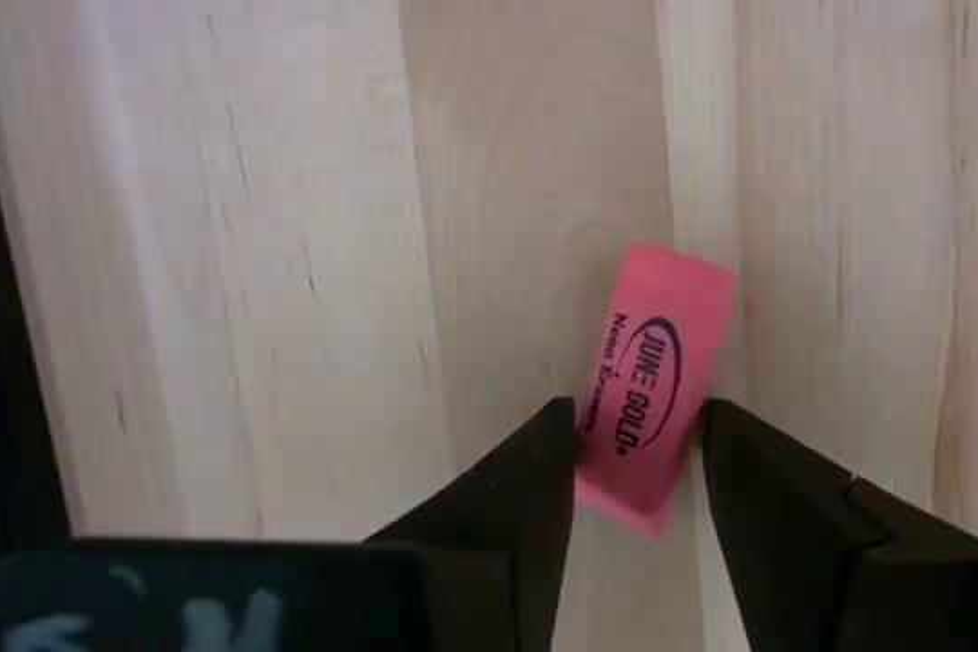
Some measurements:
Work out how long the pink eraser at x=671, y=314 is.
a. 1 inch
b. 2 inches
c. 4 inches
b
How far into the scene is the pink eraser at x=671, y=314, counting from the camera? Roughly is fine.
4 inches
